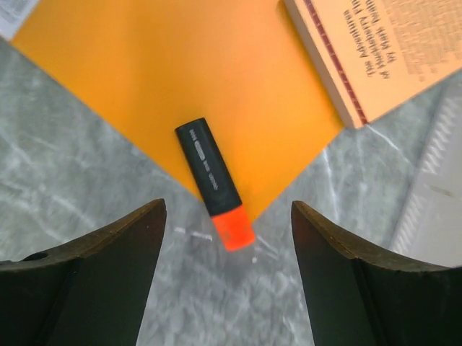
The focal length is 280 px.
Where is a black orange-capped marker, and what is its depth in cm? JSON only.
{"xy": [217, 189], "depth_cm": 21.3}
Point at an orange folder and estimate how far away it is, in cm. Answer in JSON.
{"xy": [156, 65], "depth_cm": 20.3}
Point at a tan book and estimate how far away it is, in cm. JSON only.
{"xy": [379, 52], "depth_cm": 19.3}
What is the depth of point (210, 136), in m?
0.210
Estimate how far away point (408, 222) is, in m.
0.238
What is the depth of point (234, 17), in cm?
20.0
